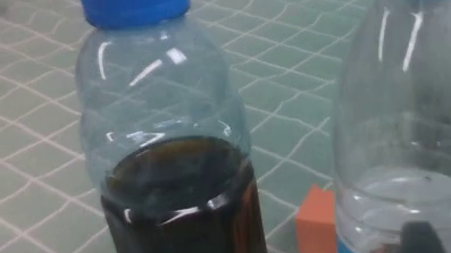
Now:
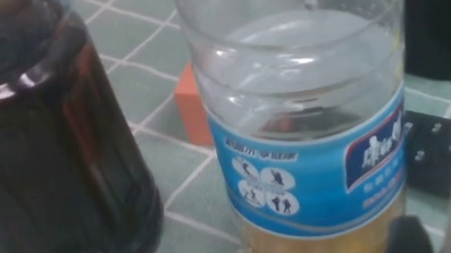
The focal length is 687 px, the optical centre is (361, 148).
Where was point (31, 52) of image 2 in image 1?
[219, 186]
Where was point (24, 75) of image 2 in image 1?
[210, 200]
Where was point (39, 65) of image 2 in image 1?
[221, 194]
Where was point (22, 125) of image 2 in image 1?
[204, 235]
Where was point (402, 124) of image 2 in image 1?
out of view
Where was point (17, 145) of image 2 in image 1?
[198, 249]
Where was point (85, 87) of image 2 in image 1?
[248, 211]
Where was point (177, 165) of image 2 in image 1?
out of view
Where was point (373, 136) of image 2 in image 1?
out of view
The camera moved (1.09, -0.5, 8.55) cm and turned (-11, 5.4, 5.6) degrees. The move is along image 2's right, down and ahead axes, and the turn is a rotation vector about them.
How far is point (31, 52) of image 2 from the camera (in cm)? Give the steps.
Match in image 1: (219, 186)
Lens distortion: small
With the camera's turn undone = (219, 186) rotated by (11, -5.4, -5.6) degrees = (147, 70)
Parallax in x = 147 − 31 = 116 px
Pixels from centre = 147 − 361 = -214 px
Depth = (focal length × move right − pixels from centre × move ahead) ÷ parallax = (687 × 1.09 − (-214) × 8.55) ÷ 116 = (748.83 − (-1829.7)) ÷ 116 = 2578.53 ÷ 116 = 22.2 cm
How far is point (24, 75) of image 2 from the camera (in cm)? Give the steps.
Match in image 1: (210, 200)
Lens distortion: small
With the camera's turn undone = (210, 200) rotated by (11, -5.4, -5.6) degrees = (140, 86)
Parallax in x = 140 − 24 = 116 px
Pixels from centre = 140 − 361 = -221 px
Depth = (focal length × move right − pixels from centre × move ahead) ÷ parallax = (687 × 1.09 − (-221) × 8.55) ÷ 116 = (748.83 − (-1889.55)) ÷ 116 = 2638.38 ÷ 116 = 22.7 cm
